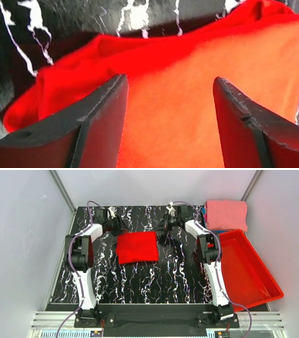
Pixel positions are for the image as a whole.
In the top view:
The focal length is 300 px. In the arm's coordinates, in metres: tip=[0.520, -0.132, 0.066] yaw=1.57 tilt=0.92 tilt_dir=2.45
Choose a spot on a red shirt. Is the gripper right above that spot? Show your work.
Red shirt: pixel (180, 89)
Going straight down, the gripper lands at: (147, 75)
Offset right in the image ≈ 0.024 m
Offset up in the image ≈ -0.014 m
Image right, in the arm's axes = (cos(yaw), sin(yaw)) = (cos(1.57), sin(1.57)) = (0.001, 1.000)
Image up, in the arm's axes = (-sin(yaw), cos(yaw)) = (-1.000, 0.001)
Move = offset right · image right + offset up · image up = 0.024 · (0.001, 1.000) + (-0.014) · (-1.000, 0.001) = (0.014, 0.024) m
New position = tip + move = (0.520, -0.132) + (0.014, 0.024) = (0.534, -0.108) m
Distance to move = √(0.014² + 0.024²) = 0.028 m
Lined up (within 0.02 m)? 0.028 ≥ 0.02, so no
